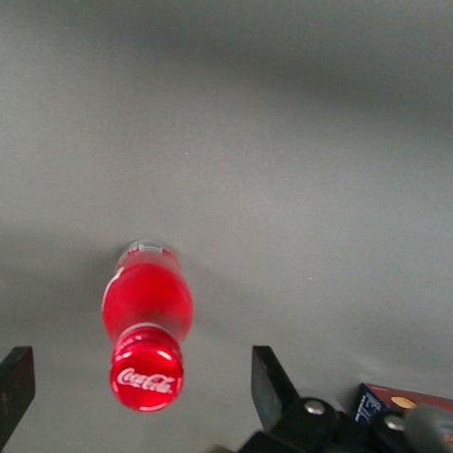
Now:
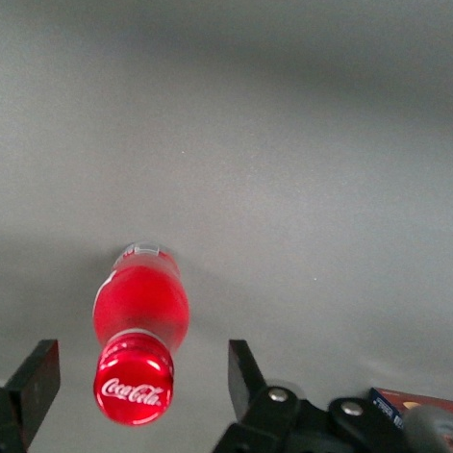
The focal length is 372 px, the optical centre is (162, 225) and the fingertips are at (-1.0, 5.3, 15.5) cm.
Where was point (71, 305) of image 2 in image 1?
[76, 299]
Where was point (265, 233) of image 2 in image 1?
[264, 233]
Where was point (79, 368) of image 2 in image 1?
[82, 361]
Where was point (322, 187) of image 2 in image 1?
[320, 190]
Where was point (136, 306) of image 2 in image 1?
[145, 301]
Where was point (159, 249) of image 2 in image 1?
[162, 247]
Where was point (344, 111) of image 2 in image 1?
[343, 117]
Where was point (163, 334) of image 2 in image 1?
[172, 328]
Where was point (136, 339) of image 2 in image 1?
[149, 332]
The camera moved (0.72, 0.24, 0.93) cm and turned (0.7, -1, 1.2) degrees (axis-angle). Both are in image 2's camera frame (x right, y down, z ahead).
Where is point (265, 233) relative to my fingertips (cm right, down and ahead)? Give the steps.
Same point in image 1: (264, 233)
Lens distortion: small
Without the rotation = (264, 233) rotated by (-0.7, 1, -1.2) degrees = (271, 235)
Disparity in x = 271 - 265 = 6 px, too small to triangulate
Estimated depth ≈ 29.3 cm
Right of the camera = (x - centre x) × depth / focal length = (265 - 162) × 29.3 / 372 = 8.1 cm
Down from the camera = (y - centre y) × depth / focal length = (233 - 225) × 29.3 / 372 = 0.6 cm
From the fingertips = (right, down, depth) - fingertips = (8.1, 0.6, 29.3) - (-1.0, 5.3, 15.5) = (9.1, -4.7, 13.8) cm
Between the fingers? no
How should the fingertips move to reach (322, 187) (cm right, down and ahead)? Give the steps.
Same point in image 1: (320, 190)
Lens distortion: small
Without the rotation = (320, 190) rotated by (-0.7, 1, -1.2) degrees = (327, 191)
Disparity in x = 327 - 322 = 5 px, too small to triangulate
Estimated depth ≈ 29.2 cm
Right of the camera ≈ 12.7 cm
Down from the camera ≈ -3.1 cm
From the fingertips = (right, down, depth) - fingertips = (12.7, -3.1, 29.2) - (-1.0, 5.3, 15.5) = (13.7, -8.4, 13.7) cm
Between the fingers? no
